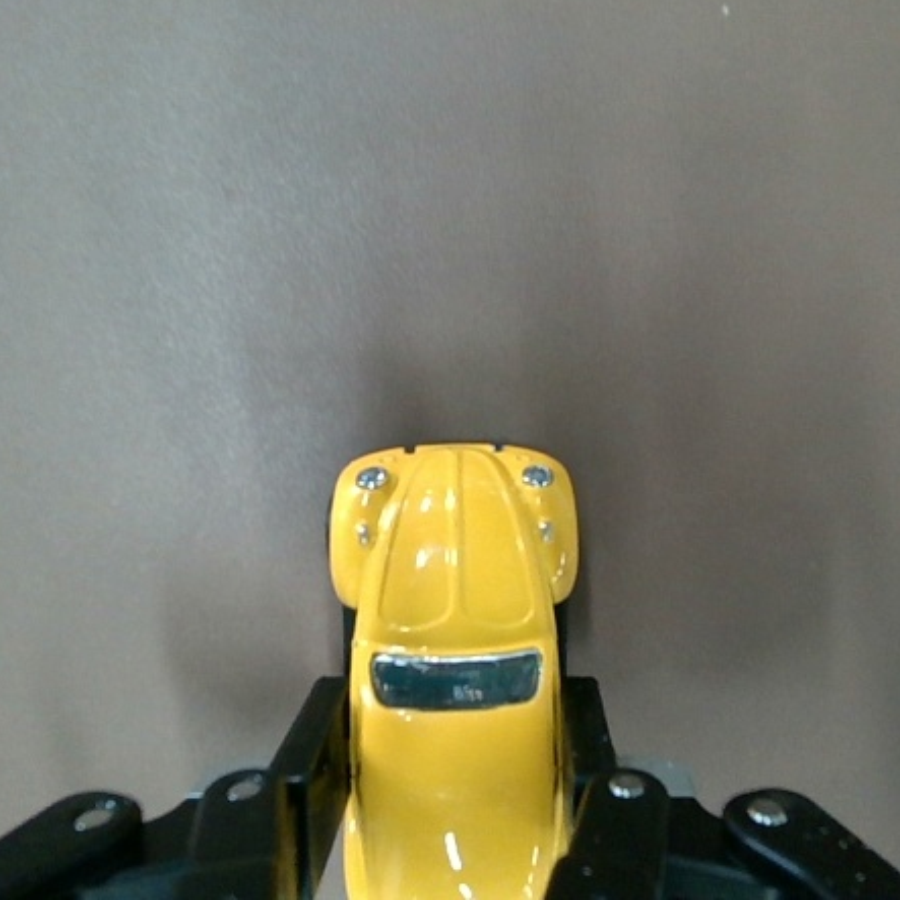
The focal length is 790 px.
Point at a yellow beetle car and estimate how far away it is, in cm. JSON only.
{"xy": [454, 539], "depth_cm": 13.9}
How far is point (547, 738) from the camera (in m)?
0.14
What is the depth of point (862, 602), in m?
0.17
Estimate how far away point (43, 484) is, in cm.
15.7
